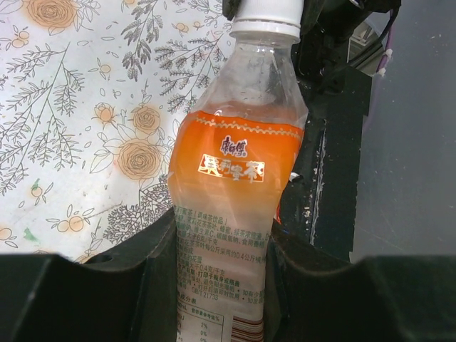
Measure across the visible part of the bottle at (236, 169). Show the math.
True span ≈ 4.3 cm
Edge pixels: (171, 157), (287, 179)
Apparent span = √((287 - 171)² + (179 - 157)²) = 118 px
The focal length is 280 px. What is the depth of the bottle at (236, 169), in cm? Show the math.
Depth = focal length × true span / apparent span = 280 × 4.3 / 118 = 10.2 cm
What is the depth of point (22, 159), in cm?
23.5
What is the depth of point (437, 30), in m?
0.47
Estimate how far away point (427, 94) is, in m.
0.42
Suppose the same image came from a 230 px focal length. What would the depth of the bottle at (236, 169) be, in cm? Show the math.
Depth = focal length × true span / apparent span = 230 × 4.3 / 118 = 8.4 cm
